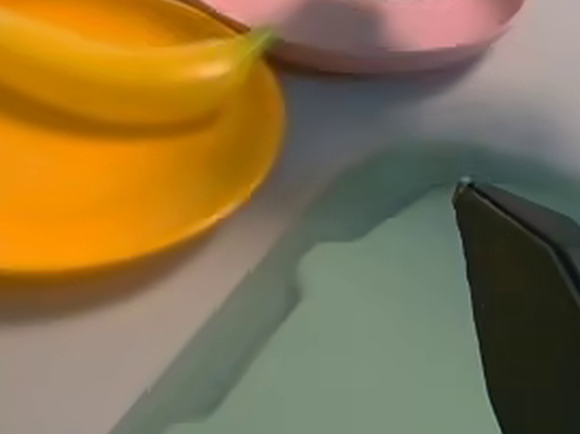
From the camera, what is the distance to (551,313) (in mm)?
105

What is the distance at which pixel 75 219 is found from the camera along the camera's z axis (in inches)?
12.81

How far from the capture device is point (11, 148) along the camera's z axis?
1.153 feet

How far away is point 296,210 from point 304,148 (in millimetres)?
40

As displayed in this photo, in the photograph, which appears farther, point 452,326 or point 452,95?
point 452,95

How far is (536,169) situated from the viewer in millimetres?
384

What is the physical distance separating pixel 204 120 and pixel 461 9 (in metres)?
0.178

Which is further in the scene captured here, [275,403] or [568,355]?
[275,403]

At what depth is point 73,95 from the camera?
36.5 cm

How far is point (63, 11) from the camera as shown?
41.0 centimetres

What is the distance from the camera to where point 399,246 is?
1.120ft

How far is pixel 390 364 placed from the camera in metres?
0.301

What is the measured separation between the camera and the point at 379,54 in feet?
1.323

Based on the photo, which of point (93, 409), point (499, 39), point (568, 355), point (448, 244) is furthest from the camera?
point (499, 39)

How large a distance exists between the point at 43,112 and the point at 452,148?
0.603ft

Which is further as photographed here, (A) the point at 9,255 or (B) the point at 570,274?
(A) the point at 9,255

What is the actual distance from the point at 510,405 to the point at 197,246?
225 mm

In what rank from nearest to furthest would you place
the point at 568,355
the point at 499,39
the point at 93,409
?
the point at 568,355 < the point at 93,409 < the point at 499,39

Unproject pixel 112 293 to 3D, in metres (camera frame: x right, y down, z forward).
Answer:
(-0.066, 0.029, 0.310)

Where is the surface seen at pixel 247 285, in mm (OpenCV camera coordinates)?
(-17, 25, 319)

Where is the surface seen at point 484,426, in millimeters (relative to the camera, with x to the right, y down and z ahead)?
(60, 66, 287)

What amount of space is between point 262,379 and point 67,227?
3.79 inches

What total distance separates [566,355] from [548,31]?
1.322ft
